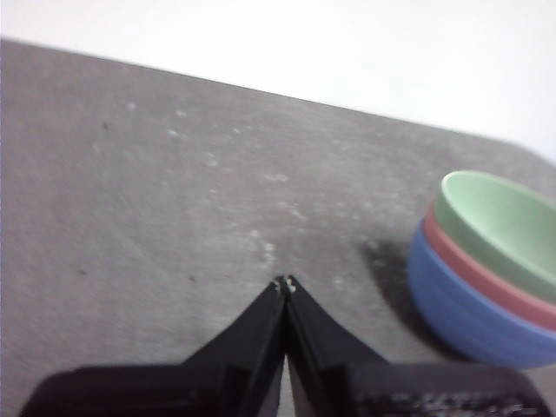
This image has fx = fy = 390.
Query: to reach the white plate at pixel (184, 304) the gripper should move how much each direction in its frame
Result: No white plate in this image.
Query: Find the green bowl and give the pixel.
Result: (499, 228)
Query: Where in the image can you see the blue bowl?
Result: (460, 314)
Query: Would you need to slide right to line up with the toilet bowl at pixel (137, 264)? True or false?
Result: Not in view.
